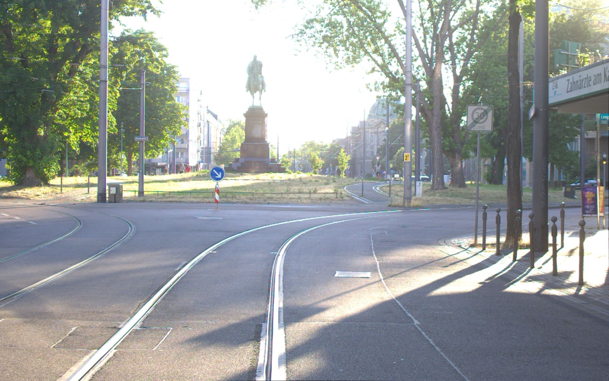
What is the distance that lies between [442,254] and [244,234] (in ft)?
22.4

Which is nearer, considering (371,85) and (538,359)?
(538,359)

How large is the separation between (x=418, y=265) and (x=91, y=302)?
7787 mm

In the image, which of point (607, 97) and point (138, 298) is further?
point (607, 97)

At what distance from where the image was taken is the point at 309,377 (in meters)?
8.29

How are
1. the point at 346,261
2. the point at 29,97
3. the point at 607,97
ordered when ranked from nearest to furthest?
the point at 346,261 < the point at 607,97 < the point at 29,97

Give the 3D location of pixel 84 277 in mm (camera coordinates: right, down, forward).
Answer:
(-3111, 1298, 15539)

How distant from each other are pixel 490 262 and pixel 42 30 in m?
48.5

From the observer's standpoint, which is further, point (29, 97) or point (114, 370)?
point (29, 97)

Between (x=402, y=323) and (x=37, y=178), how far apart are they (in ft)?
181

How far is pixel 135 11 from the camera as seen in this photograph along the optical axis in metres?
61.7

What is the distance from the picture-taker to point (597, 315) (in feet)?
41.6

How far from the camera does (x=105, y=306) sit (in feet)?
40.6

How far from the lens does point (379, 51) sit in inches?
2868

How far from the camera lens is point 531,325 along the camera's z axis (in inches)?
456

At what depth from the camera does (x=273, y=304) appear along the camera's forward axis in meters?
12.9

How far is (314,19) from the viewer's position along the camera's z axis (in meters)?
57.7

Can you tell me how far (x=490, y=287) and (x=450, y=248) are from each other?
8630 millimetres

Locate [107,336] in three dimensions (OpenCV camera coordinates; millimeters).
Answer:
(-1838, 1404, 10238)

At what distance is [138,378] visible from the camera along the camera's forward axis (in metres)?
8.17

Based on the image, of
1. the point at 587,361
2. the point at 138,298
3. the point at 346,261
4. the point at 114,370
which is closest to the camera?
the point at 114,370

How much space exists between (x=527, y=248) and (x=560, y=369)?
1155cm

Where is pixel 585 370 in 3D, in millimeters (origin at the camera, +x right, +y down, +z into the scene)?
(2304, 1487, 8858)
